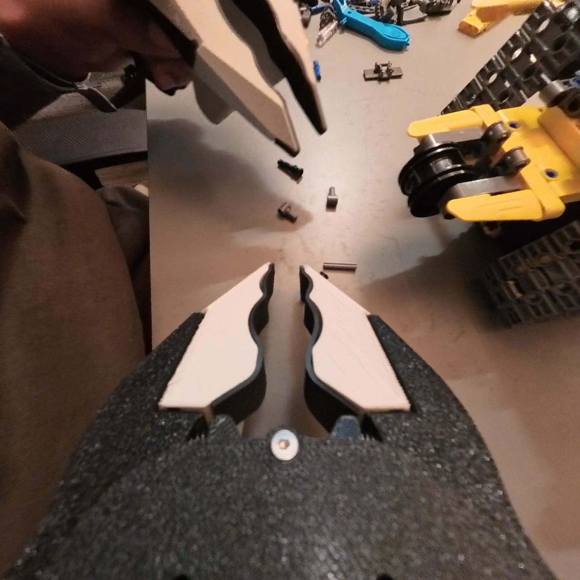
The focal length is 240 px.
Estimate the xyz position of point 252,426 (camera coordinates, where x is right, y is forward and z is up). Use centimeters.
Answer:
(-2.2, 14.2, -8.0)

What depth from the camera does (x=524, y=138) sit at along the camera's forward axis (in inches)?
4.61

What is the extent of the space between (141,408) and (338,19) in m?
0.407

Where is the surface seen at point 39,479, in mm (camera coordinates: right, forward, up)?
(-107, 104, -81)

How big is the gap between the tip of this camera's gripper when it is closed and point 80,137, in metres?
0.345

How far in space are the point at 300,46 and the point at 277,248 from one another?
11.8 centimetres

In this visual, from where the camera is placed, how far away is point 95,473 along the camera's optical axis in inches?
2.00

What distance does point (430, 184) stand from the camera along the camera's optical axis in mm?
112

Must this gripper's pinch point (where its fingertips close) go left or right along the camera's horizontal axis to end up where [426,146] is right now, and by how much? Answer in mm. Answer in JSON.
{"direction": "right", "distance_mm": 68}

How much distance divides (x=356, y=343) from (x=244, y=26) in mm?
194

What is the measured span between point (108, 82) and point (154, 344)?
5.173 ft

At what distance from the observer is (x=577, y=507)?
0.416ft

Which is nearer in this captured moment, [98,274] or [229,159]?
[98,274]

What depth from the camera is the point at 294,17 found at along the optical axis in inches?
5.41

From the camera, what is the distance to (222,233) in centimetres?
18.7

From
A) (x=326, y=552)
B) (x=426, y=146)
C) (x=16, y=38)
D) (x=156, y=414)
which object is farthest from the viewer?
(x=16, y=38)

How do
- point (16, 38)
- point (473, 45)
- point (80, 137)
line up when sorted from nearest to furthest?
point (16, 38) → point (473, 45) → point (80, 137)

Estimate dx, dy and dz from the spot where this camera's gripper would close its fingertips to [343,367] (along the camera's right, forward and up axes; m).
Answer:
(0.016, -0.079, -0.038)

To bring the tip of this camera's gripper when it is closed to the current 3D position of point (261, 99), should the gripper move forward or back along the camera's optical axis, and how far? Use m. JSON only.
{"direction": "back", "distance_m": 0.022}

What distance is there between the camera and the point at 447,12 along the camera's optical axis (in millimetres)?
283

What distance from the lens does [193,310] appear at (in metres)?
0.166

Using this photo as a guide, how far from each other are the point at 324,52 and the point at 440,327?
0.304m

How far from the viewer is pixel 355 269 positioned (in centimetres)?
17.5

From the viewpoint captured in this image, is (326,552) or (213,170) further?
(213,170)

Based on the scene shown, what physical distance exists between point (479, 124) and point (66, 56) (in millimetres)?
254

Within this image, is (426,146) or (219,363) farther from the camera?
(426,146)

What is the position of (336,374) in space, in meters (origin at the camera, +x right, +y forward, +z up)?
(0.014, 0.072, -0.025)
